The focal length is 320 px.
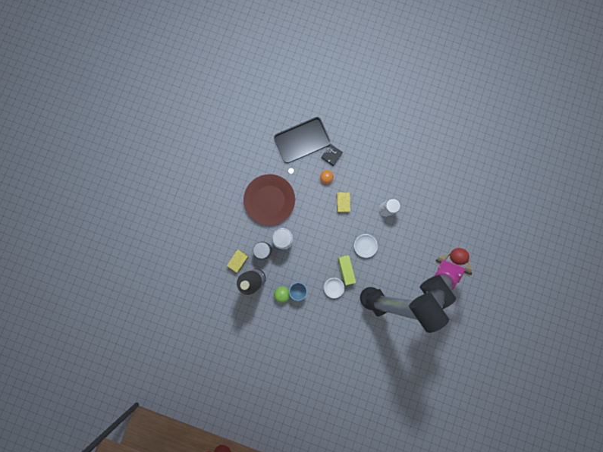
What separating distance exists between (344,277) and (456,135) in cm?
86.8

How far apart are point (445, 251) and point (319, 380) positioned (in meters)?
0.818

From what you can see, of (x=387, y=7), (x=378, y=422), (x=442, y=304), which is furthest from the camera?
(x=387, y=7)

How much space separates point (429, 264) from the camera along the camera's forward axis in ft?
4.757

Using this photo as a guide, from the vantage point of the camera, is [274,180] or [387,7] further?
[387,7]

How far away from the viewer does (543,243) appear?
1.463 meters

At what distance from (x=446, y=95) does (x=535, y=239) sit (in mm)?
794

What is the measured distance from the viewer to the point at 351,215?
4.811ft

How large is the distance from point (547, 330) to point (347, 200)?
42.41 inches

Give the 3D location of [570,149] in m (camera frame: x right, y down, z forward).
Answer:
(1.284, -0.367, 1.504)

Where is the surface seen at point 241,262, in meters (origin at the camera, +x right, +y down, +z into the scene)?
(-0.267, 0.164, 1.403)

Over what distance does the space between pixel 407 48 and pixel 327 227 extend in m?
0.966

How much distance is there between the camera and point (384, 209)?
4.533 ft

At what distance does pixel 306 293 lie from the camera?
1.365 meters

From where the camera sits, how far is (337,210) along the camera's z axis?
1458mm

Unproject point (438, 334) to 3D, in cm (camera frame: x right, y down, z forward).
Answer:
(62.0, 48.8, 142.3)

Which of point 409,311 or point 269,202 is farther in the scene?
point 269,202

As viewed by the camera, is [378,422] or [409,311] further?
[378,422]

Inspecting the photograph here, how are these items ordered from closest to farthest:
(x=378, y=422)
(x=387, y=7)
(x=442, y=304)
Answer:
(x=442, y=304)
(x=378, y=422)
(x=387, y=7)

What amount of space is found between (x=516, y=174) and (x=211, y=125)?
1.463 meters

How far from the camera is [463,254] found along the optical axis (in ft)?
3.774

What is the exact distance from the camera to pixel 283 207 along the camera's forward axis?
1.462 meters

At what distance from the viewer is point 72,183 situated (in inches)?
57.79
